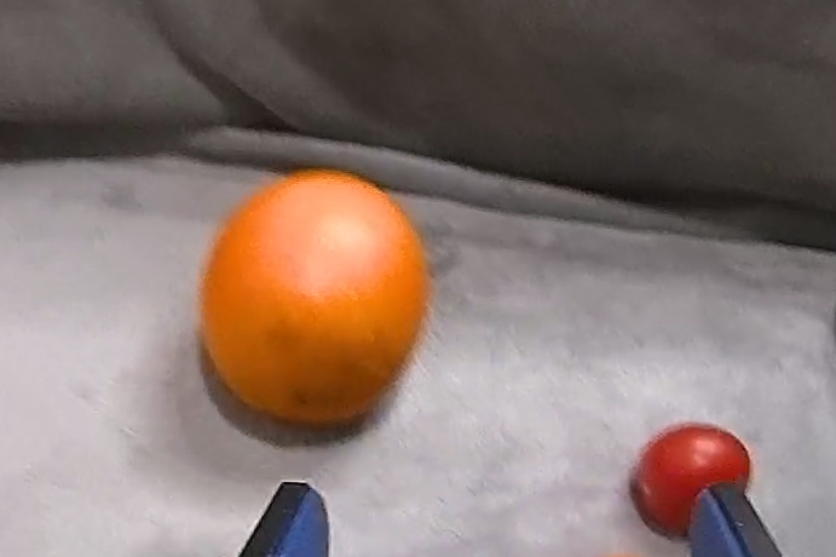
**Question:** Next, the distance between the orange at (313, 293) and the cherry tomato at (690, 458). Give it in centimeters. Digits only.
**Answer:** 11.0

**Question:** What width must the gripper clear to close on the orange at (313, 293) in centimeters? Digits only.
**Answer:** 6.0

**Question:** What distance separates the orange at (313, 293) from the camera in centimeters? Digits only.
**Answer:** 17.7

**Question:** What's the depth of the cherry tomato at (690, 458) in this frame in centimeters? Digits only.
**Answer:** 19.9

